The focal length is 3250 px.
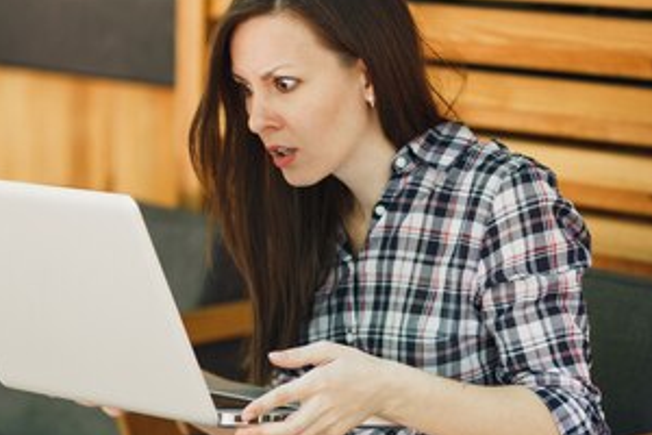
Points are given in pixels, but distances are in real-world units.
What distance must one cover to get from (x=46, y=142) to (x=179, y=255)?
3.03ft

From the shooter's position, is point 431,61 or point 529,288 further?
point 431,61

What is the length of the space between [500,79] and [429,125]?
928 mm

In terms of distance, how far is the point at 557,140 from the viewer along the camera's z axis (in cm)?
455

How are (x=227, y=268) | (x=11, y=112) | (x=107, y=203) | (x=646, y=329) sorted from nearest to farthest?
(x=107, y=203), (x=646, y=329), (x=227, y=268), (x=11, y=112)

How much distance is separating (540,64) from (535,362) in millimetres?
1140

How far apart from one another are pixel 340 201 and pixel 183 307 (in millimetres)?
1187

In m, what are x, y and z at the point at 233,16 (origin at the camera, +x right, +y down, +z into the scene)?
(-0.10, -0.22, 3.59)

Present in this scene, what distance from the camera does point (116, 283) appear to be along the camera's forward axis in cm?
325

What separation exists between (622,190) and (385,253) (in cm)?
83

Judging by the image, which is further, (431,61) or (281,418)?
(431,61)

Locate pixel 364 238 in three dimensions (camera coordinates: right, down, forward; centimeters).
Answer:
(4, 2, 372)

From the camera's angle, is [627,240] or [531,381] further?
[627,240]

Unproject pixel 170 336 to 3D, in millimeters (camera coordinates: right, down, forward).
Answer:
(-154, 118, 3226)

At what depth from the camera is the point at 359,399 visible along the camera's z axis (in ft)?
10.6

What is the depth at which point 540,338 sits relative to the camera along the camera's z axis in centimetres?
339

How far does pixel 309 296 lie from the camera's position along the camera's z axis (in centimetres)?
373

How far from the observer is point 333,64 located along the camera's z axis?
3548mm

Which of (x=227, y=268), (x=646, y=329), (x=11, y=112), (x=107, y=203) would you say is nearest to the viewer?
(x=107, y=203)

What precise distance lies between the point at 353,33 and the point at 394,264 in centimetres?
26

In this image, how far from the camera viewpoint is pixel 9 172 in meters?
6.01

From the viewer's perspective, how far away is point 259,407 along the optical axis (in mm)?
3229

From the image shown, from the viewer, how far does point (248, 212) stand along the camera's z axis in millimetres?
3771
